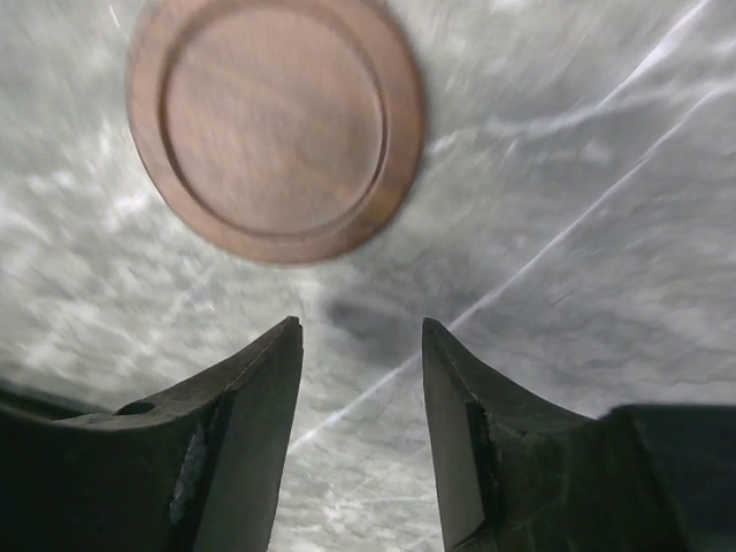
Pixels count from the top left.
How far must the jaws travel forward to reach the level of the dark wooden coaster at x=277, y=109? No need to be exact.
roughly 0.04 m
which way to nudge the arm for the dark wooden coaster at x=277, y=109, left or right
left
